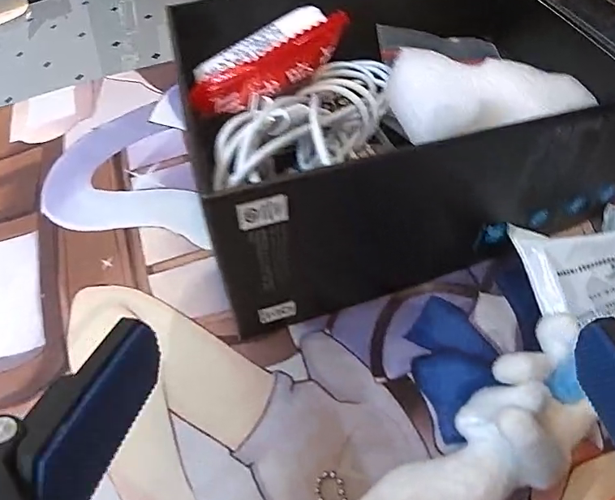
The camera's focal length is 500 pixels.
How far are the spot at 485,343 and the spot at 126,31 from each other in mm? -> 341mm
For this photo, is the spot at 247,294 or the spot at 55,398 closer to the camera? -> The spot at 55,398
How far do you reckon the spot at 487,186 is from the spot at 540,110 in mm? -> 47mm
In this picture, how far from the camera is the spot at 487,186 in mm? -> 150mm
